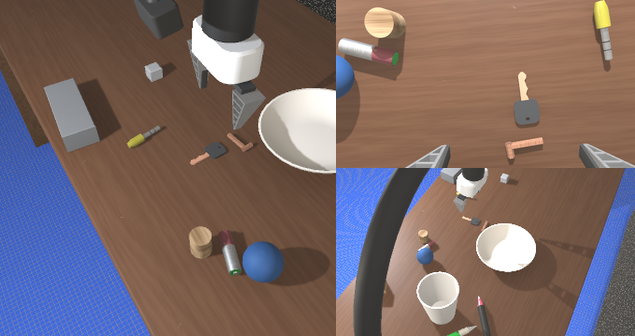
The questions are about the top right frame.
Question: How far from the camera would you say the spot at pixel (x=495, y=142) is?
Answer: 24.2 centimeters

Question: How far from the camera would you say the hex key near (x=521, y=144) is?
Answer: 23.5 centimeters

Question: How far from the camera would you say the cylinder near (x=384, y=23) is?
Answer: 19.9 centimeters

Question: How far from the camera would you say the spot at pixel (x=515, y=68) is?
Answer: 22.8 centimeters

